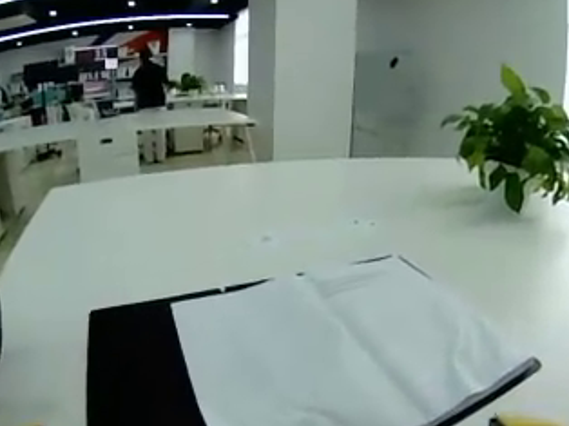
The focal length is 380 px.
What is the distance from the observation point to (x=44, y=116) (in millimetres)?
4743

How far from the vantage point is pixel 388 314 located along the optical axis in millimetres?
452

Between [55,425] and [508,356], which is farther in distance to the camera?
[508,356]

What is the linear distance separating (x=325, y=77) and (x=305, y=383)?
9.638ft

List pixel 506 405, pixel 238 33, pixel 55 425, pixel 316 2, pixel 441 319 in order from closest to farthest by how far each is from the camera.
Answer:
pixel 55 425, pixel 506 405, pixel 441 319, pixel 316 2, pixel 238 33

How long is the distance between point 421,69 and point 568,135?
2.609m

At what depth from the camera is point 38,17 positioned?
477.4cm

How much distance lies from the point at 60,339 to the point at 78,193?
0.669m

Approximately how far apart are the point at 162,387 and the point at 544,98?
110.1 cm

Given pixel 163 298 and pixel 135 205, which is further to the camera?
pixel 135 205

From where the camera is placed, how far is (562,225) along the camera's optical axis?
847 millimetres

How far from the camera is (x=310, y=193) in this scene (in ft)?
3.158

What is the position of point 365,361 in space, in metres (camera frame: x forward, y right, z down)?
(0.372, 0.086, 0.154)

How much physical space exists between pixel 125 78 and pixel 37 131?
228.3 centimetres

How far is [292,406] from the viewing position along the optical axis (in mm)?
318

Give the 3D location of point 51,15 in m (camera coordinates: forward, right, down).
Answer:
(4.979, -3.859, -3.509)

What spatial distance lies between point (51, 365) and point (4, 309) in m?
0.172

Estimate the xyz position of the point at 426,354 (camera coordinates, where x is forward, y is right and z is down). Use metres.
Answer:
(0.377, 0.158, 0.151)

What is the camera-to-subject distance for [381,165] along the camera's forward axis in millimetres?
1314

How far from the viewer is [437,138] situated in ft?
9.996

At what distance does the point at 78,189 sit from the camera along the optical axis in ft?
3.237

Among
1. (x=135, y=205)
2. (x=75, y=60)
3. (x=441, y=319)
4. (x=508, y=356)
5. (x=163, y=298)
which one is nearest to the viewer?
(x=508, y=356)

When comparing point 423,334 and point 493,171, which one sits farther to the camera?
point 493,171
